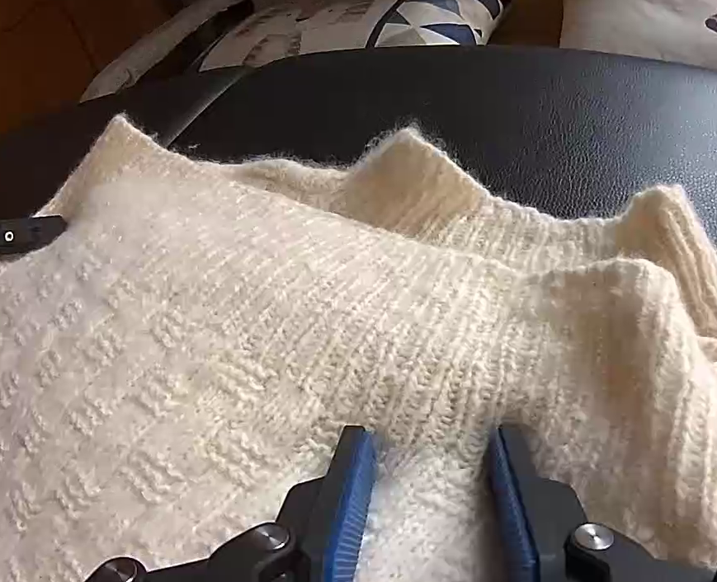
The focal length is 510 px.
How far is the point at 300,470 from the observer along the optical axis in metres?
0.125

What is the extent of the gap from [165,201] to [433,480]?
7.22 inches

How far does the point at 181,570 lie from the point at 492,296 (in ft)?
0.384

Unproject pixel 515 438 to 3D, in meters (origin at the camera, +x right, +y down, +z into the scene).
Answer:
(0.034, 0.033, 0.106)

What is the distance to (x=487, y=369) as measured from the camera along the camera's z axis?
133 mm

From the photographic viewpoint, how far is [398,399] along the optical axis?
0.133 m

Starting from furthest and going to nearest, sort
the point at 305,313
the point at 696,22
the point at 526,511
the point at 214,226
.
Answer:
the point at 696,22 > the point at 214,226 > the point at 305,313 > the point at 526,511

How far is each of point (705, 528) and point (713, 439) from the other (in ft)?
0.067

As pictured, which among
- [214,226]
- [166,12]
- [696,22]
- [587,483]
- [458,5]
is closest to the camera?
[587,483]

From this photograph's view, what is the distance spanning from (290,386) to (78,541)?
8.1cm

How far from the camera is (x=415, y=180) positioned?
19.5 cm

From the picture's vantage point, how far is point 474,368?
0.440 feet

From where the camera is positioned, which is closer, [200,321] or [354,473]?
[354,473]

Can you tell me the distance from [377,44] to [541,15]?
0.927ft

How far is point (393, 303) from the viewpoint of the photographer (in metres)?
0.158

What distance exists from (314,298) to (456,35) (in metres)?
0.586

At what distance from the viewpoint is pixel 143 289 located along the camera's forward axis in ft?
0.611

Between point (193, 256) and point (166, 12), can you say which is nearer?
point (193, 256)

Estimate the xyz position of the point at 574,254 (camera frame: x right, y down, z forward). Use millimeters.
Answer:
(73, -13, 161)

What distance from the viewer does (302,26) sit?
0.698 meters

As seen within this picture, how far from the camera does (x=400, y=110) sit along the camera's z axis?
11.68 inches

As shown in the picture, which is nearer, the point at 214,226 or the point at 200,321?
the point at 200,321

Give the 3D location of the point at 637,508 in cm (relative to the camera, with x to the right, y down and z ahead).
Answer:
(5.9, 4.8, 9.1)
